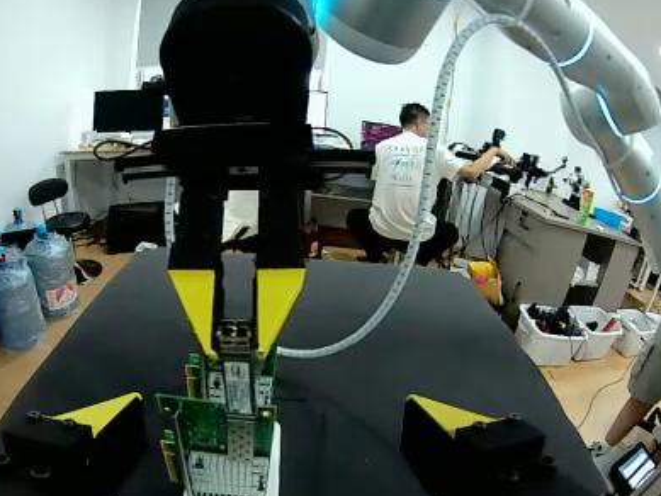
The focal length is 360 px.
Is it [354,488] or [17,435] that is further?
[354,488]

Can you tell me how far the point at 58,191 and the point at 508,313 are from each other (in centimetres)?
281.8

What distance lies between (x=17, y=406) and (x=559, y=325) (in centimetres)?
215.5

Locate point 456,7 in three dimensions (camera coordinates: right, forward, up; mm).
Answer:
(1202, 2512, 2115)

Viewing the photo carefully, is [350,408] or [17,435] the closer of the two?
[17,435]

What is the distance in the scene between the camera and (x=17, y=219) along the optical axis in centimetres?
151.7

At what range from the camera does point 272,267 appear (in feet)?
0.593

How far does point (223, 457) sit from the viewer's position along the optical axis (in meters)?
0.177

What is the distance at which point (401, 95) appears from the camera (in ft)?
9.264

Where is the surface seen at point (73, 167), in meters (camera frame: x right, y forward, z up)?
(-1.994, 2.252, 0.686)

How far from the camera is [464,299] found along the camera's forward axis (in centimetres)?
63.9

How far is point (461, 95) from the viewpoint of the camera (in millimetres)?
2812

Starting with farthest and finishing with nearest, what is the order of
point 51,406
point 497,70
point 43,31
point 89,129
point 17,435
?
point 497,70 → point 89,129 → point 43,31 → point 51,406 → point 17,435

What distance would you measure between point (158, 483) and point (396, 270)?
58.1 centimetres

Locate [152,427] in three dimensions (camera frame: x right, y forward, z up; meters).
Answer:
(-0.169, 0.285, -0.176)

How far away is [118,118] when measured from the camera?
237.8 centimetres

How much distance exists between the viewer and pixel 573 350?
161.7 centimetres

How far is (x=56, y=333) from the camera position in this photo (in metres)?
1.314

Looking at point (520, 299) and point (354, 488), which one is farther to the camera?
point (520, 299)

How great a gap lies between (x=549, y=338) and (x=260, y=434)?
6.154 ft

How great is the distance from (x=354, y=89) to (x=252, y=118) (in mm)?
2911

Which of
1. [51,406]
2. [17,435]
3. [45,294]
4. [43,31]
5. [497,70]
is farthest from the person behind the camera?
[497,70]

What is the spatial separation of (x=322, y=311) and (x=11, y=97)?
2.326 m
